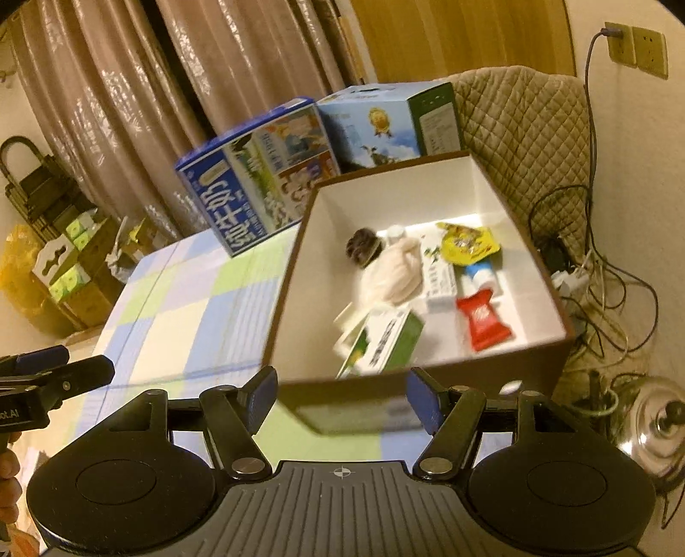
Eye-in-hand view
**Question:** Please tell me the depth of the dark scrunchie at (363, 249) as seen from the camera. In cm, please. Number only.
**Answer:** 45.6

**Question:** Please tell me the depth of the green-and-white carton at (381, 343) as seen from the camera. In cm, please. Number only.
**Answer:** 31.5

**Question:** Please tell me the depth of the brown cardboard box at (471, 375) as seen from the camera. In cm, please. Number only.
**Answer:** 21.4

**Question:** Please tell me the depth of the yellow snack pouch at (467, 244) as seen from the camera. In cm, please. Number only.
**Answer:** 40.5

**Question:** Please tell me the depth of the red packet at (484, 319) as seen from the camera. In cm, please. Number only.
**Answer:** 32.7

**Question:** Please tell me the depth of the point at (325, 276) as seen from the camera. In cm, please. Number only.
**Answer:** 44.2

